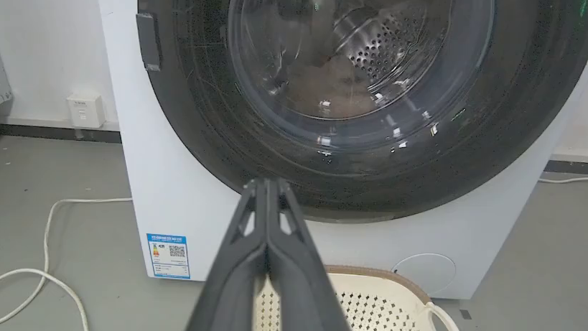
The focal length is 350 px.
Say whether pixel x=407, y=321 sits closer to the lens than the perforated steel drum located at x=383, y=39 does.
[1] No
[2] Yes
1
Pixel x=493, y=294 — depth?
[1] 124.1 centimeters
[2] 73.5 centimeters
2
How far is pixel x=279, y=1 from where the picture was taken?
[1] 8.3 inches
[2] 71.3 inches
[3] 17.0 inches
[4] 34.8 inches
3
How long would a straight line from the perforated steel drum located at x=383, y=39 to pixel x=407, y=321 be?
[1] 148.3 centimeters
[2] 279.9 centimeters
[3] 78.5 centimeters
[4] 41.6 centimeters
4
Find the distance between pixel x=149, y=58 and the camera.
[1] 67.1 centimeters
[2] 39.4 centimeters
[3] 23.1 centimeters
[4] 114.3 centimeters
2
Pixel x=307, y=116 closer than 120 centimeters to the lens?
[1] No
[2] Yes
2
